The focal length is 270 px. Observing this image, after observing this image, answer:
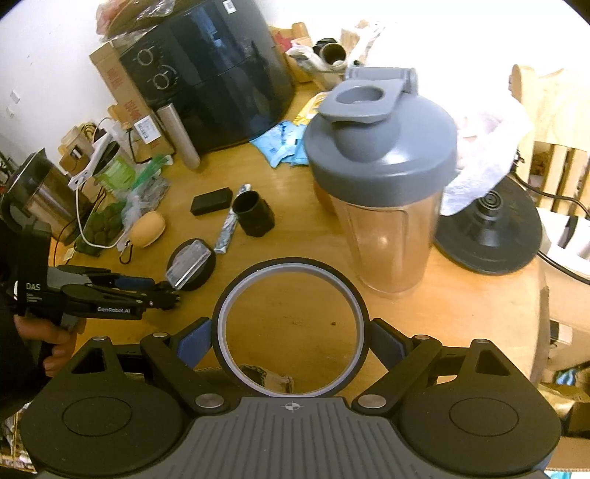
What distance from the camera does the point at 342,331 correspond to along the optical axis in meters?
0.262

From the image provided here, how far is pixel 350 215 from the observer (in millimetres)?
169

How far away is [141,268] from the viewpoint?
1.347 ft

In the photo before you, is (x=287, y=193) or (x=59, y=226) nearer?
(x=287, y=193)

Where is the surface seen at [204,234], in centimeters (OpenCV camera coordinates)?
(-13.1, -3.3, 39.8)

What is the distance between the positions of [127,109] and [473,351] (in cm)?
65.2

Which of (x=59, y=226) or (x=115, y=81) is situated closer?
(x=115, y=81)

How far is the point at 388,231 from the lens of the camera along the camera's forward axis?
0.540ft

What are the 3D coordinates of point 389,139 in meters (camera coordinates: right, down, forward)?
(0.044, -0.052, 0.111)

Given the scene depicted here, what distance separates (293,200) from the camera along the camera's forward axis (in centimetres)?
37.4

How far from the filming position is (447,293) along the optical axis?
0.243 metres

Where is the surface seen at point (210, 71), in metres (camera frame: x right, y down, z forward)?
(-0.132, -0.299, 0.361)

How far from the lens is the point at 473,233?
0.805 ft

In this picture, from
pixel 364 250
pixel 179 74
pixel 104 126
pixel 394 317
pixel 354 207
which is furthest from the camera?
pixel 104 126

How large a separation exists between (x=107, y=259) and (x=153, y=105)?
0.313 meters

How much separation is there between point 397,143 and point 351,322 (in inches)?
7.47

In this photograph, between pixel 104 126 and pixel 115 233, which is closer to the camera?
pixel 115 233

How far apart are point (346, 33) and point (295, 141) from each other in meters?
0.279

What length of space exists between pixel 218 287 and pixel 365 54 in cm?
39.2

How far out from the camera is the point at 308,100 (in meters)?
0.518

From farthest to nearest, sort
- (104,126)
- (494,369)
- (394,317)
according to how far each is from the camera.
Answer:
(104,126) → (394,317) → (494,369)

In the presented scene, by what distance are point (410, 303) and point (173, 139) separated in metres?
0.432

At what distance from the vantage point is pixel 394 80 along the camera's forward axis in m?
0.112
